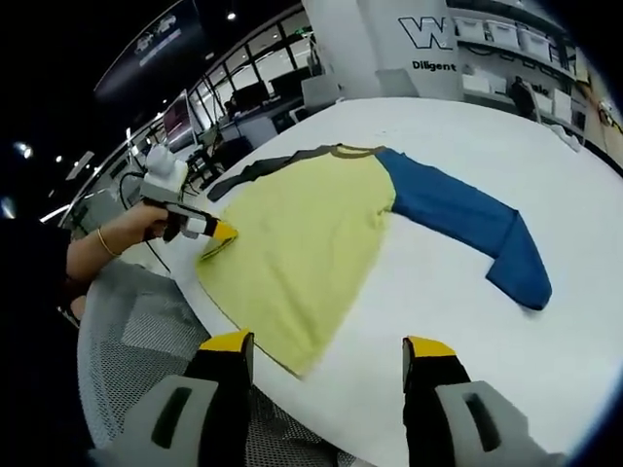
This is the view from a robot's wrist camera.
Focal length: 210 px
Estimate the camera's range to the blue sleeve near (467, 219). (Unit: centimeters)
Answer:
22.6
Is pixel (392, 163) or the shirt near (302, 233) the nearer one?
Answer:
shirt near (302, 233)
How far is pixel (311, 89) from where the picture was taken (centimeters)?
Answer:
186.4
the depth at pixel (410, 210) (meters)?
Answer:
0.260
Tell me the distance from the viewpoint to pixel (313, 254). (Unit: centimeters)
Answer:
26.4
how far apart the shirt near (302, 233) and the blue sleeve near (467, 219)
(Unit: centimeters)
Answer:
23.6
